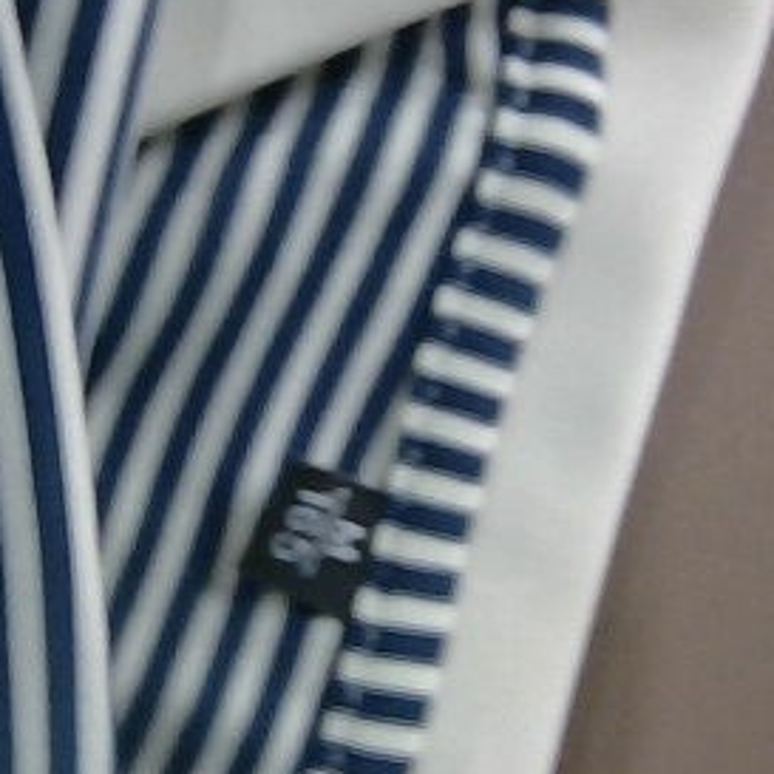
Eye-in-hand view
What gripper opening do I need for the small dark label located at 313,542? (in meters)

I'd put it at 0.013m.

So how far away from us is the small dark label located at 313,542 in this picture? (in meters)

Somewhere near 0.139m.

